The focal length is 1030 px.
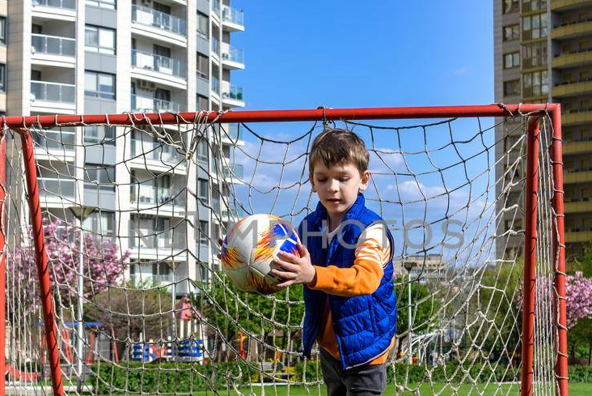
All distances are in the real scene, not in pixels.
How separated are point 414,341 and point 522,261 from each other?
4.91 feet

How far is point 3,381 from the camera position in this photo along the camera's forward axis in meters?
6.25

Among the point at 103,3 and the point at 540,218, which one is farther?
the point at 103,3

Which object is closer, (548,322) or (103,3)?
(548,322)

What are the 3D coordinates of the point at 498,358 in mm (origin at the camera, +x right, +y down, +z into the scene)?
(1618, 1282, 8210)

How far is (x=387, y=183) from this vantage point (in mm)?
7773

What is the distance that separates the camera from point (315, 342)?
5287 millimetres

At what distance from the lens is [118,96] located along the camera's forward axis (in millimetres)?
56075

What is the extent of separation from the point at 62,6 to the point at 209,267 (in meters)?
50.2

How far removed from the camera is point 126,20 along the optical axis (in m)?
56.9

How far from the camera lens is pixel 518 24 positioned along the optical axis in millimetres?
79382

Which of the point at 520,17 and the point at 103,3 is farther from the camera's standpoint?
the point at 520,17

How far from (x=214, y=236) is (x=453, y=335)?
102 inches

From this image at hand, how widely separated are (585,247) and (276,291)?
63419 mm

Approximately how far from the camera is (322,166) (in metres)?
5.17

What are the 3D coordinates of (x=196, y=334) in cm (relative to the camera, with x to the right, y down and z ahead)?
(-78, 108, 806)

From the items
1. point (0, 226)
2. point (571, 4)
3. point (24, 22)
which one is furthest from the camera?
point (571, 4)

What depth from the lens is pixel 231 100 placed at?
66.9m

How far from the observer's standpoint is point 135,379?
9.65 m

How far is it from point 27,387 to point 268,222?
3202 millimetres

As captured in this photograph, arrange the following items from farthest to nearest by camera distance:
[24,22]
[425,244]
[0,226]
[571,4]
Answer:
[571,4]
[24,22]
[425,244]
[0,226]

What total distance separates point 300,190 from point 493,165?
1497 mm

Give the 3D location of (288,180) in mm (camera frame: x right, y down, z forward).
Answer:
(-58, -131, 7649)
